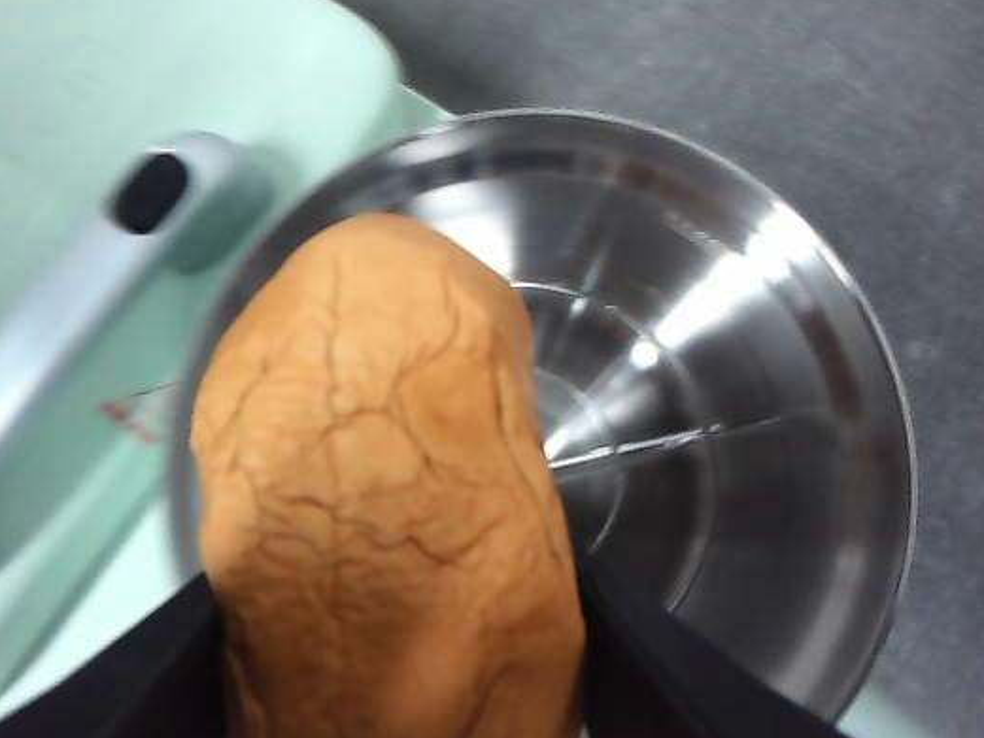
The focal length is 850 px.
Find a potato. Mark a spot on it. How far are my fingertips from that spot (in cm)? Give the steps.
Where the fingertips would meet: pixel (409, 582), depth ≈ 12.3 cm
Potato: pixel (390, 552), depth ≈ 9.7 cm
Ahead = object depth - fingertip depth = 9.7 - 12.3 = -2.6 cm
Right of the fingertips ≈ -0.2 cm
Down from the fingertips ≈ -1.0 cm
Total distance = √(ahead² + right² + down²) = √((-2.6)² + (-0.2)² + (-1.0)²) = 2.8 cm
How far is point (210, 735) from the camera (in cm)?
10.3
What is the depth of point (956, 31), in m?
0.340
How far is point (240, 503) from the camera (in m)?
0.102
